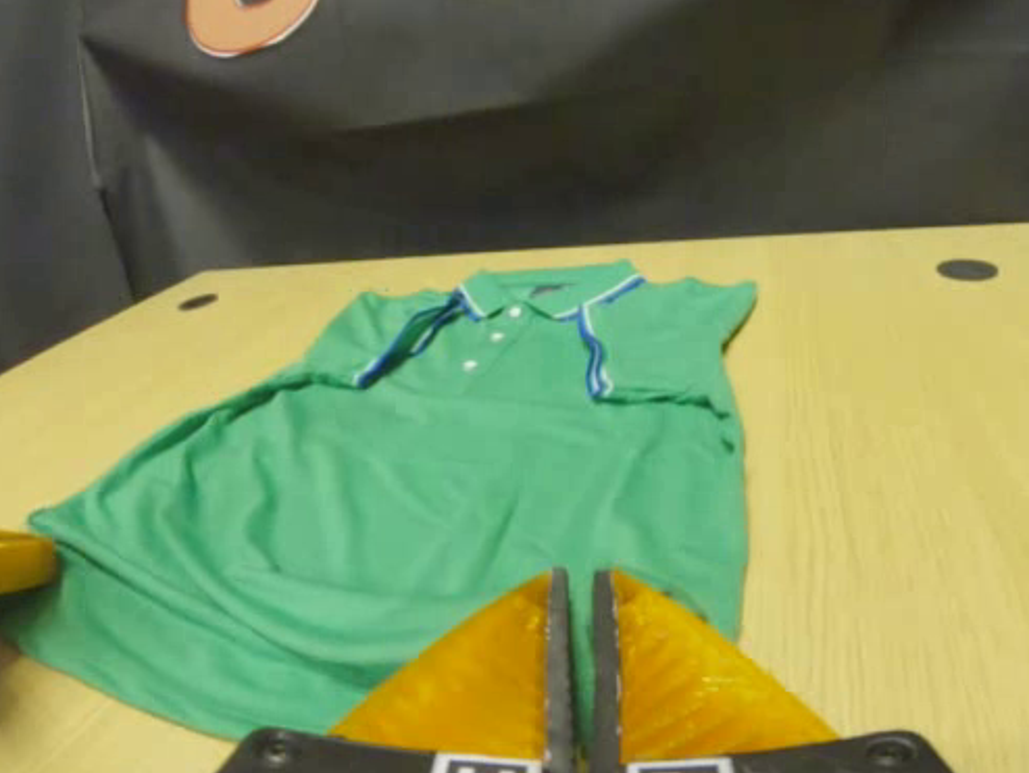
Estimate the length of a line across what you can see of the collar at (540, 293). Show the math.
True size ≈ 14.2 cm
Edge pixels: (466, 299), (628, 286)
Size in pixels = √((628 − 466)² + (299 − 286)²) = 163 px
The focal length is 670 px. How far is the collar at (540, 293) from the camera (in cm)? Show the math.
Distance from the camera = focal length × true size ÷ size in pixels = 670 × 14.2 ÷ 163 = 58.4 cm
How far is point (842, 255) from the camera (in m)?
0.596
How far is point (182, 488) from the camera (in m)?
0.341
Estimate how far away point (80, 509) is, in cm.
30.3
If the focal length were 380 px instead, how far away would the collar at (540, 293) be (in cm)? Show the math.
Distance from the camera = focal length × true size ÷ size in pixels = 380 × 14.2 ÷ 163 = 33.1 cm
